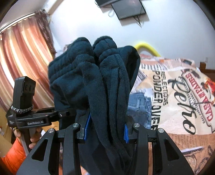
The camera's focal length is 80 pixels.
1. Camera-to-surface at (62, 77) range?
a. 10.6 cm b. 6.0 cm
a
2. Report the depth value at the surface at (113, 135).
a. 7.8 cm b. 3.7 cm
a
3. distance from camera to the surface at (119, 156)?
a. 14.7 cm b. 8.1 cm c. 4.5 cm d. 26.4 cm
b
4. depth of the surface at (165, 73)
a. 32.5 cm b. 17.0 cm
a
5. Which sits further from the lens, the surface at (114, 30) or the surface at (91, 41)?
a. the surface at (114, 30) b. the surface at (91, 41)
b
6. What's the range from the camera to the surface at (154, 28)?
a. 140.1 cm b. 69.3 cm
b
7. How far would I have to move to get from the surface at (119, 156) to the surface at (154, 28) in a straight line?
a. 174.7 cm b. 255.0 cm c. 82.0 cm d. 119.7 cm
d
8. Checking: how far is the surface at (113, 135) from the surface at (62, 77)?
a. 6.3 cm b. 10.0 cm
b
